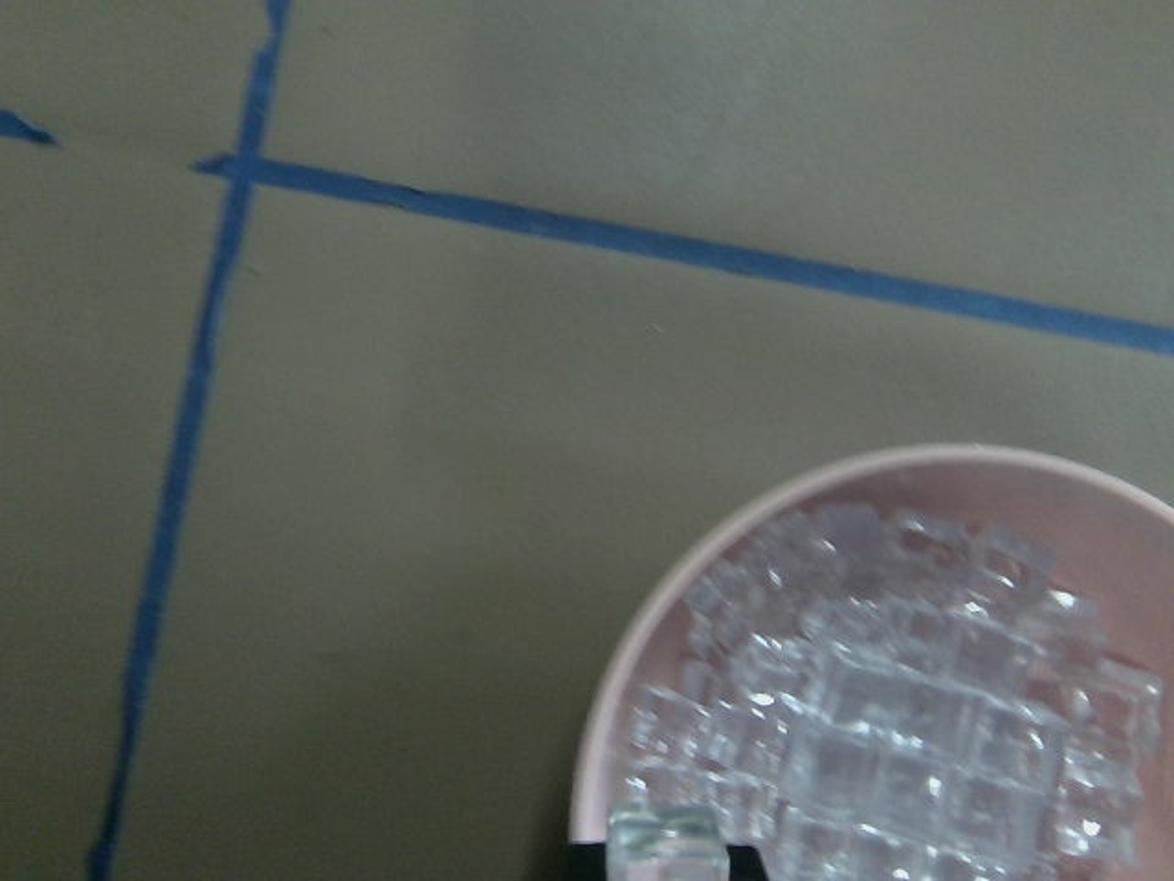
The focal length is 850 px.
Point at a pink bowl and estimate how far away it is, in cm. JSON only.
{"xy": [1110, 533], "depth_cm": 23.8}
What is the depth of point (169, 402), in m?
0.320
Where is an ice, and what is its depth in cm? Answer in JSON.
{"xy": [653, 843], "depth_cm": 15.5}
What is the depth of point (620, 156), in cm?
32.3
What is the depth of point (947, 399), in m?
0.317
